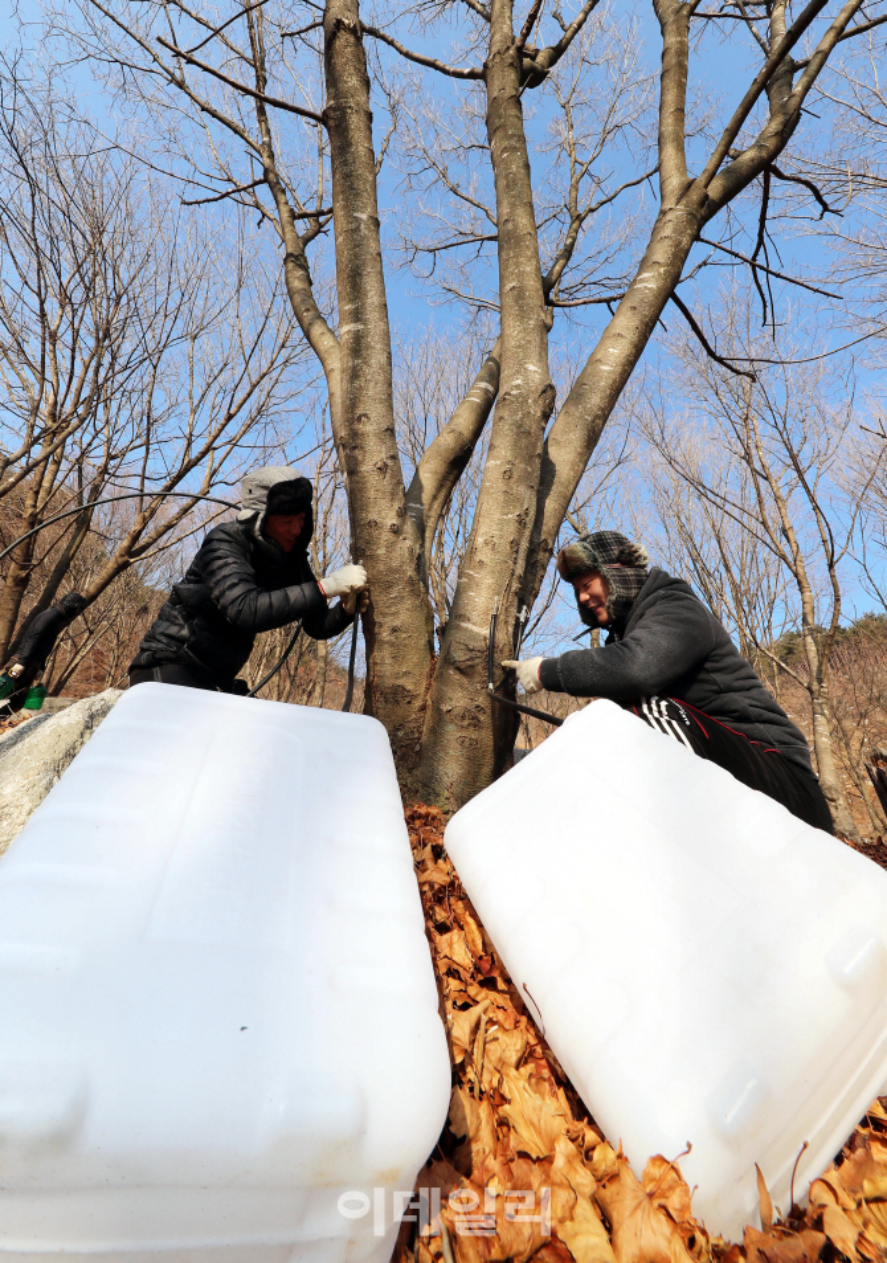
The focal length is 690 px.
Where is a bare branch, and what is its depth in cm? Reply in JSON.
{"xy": [452, 452], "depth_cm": 252.5}
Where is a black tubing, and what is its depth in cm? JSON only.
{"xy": [509, 699], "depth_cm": 207.2}
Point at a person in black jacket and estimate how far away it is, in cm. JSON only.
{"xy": [677, 671], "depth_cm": 184.7}
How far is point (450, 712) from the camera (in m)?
1.996
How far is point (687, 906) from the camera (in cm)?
114.2
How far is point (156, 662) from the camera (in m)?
2.329
